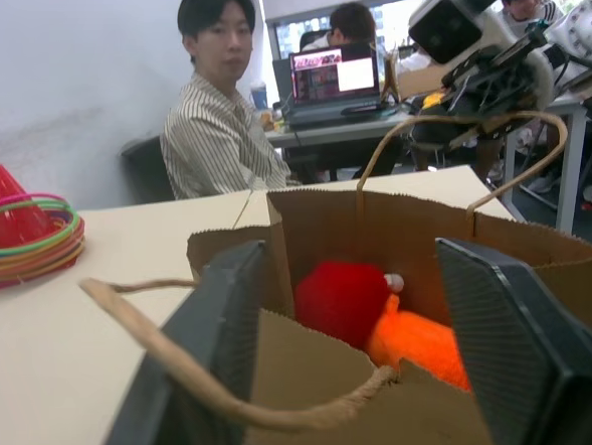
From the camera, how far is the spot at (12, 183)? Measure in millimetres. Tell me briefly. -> Looking through the camera, the spot at (12, 183) is about 671 millimetres away.
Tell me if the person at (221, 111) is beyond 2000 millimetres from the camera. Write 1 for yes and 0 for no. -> 0
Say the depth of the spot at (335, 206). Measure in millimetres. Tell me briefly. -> The camera is separated from the spot at (335, 206) by 304 millimetres.
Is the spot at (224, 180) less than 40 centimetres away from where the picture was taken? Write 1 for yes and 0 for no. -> 0
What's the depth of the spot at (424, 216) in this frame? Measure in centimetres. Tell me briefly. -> In camera coordinates, the spot at (424, 216) has a depth of 27.7 centimetres.
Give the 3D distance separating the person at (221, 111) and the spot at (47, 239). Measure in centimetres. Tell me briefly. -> As the crow flies, the person at (221, 111) to the spot at (47, 239) is 48.9 centimetres.
